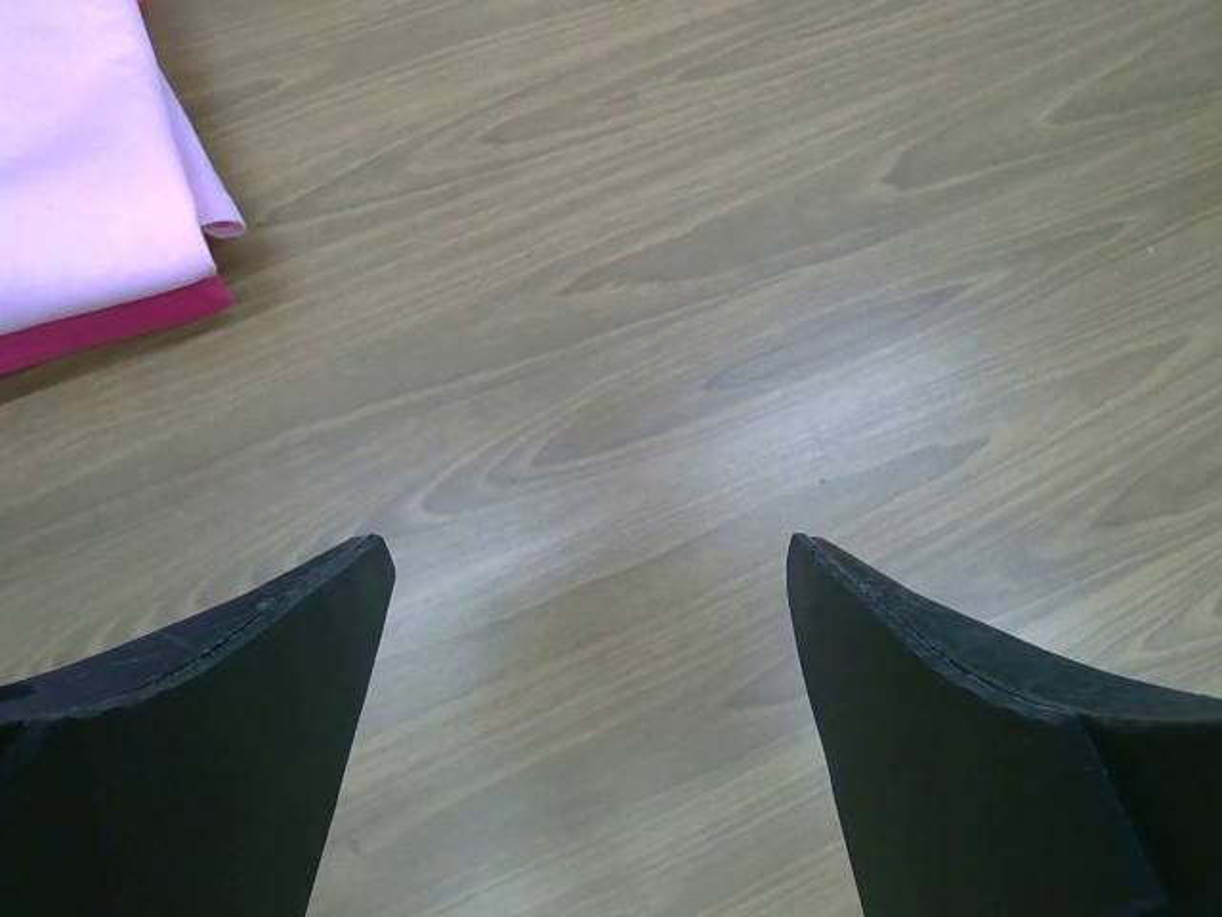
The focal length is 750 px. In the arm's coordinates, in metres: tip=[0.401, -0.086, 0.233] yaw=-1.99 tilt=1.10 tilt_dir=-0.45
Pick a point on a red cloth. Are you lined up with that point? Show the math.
Red cloth: pixel (35, 344)
Going straight down, the gripper lands at: (574, 597)
Offset right in the image: about -0.234 m
Offset up in the image: about 0.104 m
Image right, in the arm's axes = (cos(yaw), sin(yaw)) = (cos(-1.99), sin(-1.99)) = (-0.407, -0.913)
Image up, in the arm's axes = (-sin(yaw), cos(yaw)) = (0.913, -0.407)
Move = offset right * image right + offset up * image up = -0.234 * (-0.407, -0.913) + 0.104 * (0.913, -0.407) = (0.190, 0.171) m
New position = tip + move = (0.401, -0.086) + (0.190, 0.171) = (0.591, 0.085) m
Length of the move = sqrt(0.190^2 + 0.171^2) = 0.256 m
Lined up (within 0.02 m)? 0.256 >= 0.02, so no
